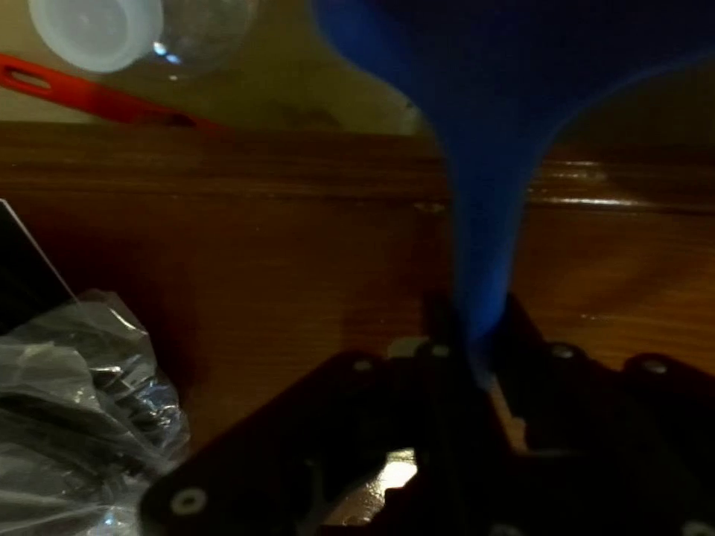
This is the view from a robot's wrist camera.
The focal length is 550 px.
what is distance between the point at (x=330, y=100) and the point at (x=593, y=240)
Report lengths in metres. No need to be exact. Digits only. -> 0.20
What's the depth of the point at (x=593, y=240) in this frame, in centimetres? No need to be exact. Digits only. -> 22
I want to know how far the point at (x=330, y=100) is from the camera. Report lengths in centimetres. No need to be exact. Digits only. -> 35
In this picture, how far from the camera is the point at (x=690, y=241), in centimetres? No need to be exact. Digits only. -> 22
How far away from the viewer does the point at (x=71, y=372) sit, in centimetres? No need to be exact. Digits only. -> 20
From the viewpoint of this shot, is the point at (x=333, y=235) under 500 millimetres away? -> Yes
